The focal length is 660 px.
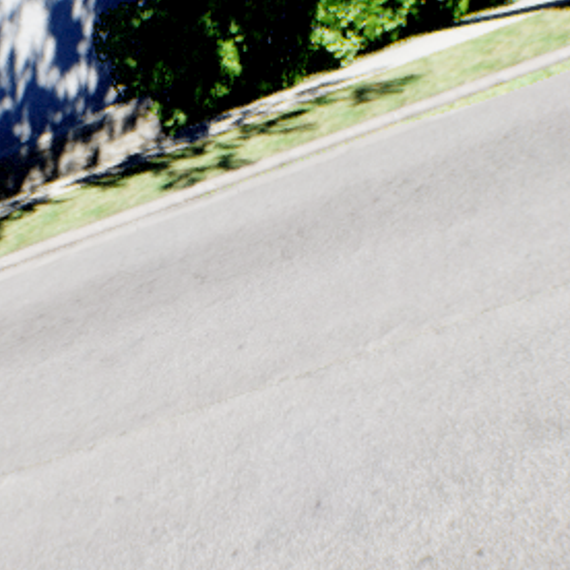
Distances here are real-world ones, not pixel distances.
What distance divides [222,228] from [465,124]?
9.75 ft

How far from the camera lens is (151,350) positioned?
217 inches

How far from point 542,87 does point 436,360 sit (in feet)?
16.3

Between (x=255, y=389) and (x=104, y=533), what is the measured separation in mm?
1418

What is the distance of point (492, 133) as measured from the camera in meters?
7.33

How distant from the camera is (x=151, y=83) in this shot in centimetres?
1071

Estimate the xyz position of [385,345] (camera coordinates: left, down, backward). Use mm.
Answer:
(-675, 440, -4643)

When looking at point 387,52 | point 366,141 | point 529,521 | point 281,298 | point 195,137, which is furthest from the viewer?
point 387,52

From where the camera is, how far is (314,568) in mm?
3222

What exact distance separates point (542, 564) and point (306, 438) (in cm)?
152

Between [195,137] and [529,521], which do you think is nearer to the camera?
[529,521]

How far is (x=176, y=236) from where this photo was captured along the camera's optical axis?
24.8ft

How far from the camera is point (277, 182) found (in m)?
8.06

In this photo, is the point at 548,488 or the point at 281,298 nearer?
the point at 548,488

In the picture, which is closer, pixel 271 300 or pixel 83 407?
pixel 83 407

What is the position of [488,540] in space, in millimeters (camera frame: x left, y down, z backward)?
(-943, 1208, -3118)

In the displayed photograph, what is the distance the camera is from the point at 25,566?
12.3 ft

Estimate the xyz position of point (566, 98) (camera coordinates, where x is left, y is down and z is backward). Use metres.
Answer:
(-2.97, -1.96, -7.53)

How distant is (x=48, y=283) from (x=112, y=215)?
4.72 feet

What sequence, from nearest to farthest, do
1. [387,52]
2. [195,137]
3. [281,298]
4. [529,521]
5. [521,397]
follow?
[529,521], [521,397], [281,298], [195,137], [387,52]

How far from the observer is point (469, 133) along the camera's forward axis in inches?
296

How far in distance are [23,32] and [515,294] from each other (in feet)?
39.3

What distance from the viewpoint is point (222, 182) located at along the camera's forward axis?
27.8ft
